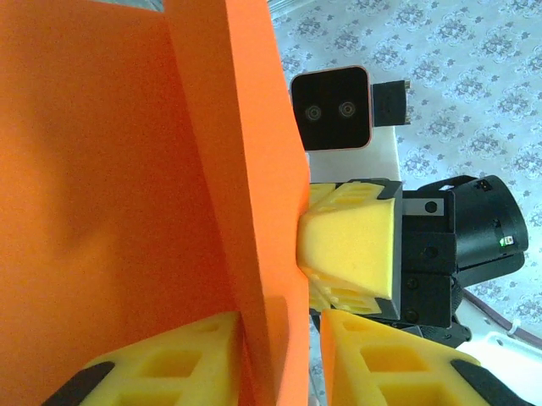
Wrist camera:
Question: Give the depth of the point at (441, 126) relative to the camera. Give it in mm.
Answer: Roughly 629 millimeters

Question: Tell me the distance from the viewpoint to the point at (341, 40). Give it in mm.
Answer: Roughly 674 millimeters

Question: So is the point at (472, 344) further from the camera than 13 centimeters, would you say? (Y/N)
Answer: Y

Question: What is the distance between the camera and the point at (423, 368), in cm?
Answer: Roughly 6.1 centimeters

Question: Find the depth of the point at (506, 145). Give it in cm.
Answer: Roughly 57.0 centimeters

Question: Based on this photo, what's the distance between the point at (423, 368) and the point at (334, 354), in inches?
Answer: Roughly 0.7 inches

